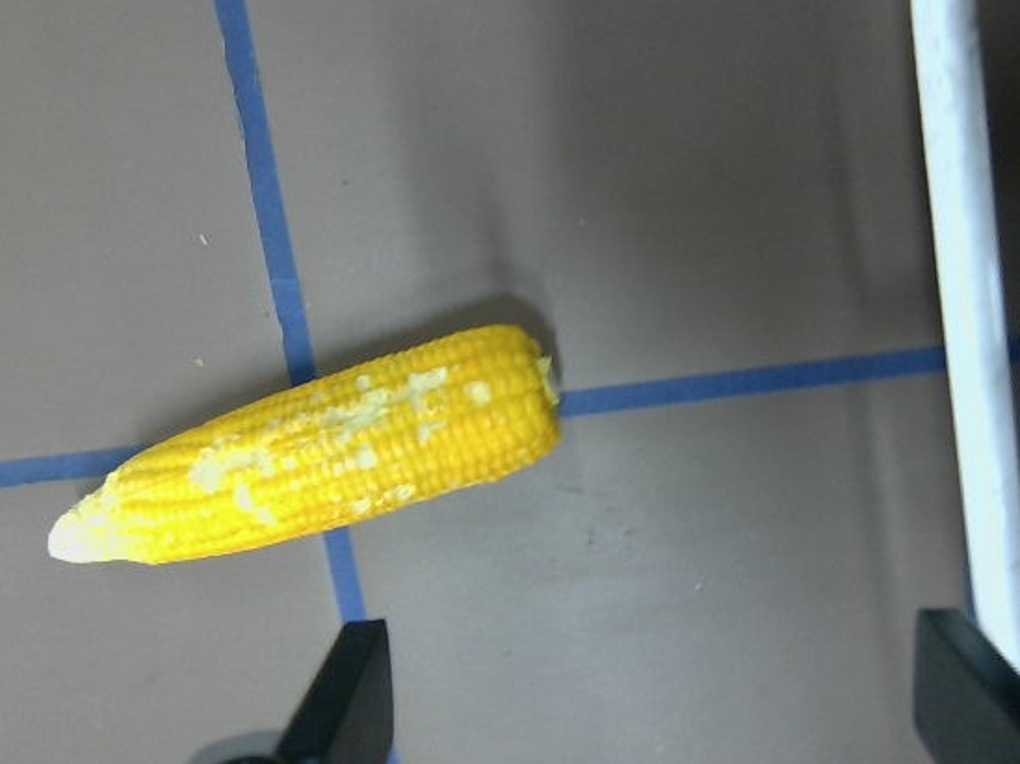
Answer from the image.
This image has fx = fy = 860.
Q: For my lab report, what is the width of the corn at (394, 432)?
A: 1.9 inches.
Q: Give me the depth of the corn at (394, 432).
A: 10.5 inches.
Q: How long is the corn at (394, 432) please?
A: 7.1 inches.
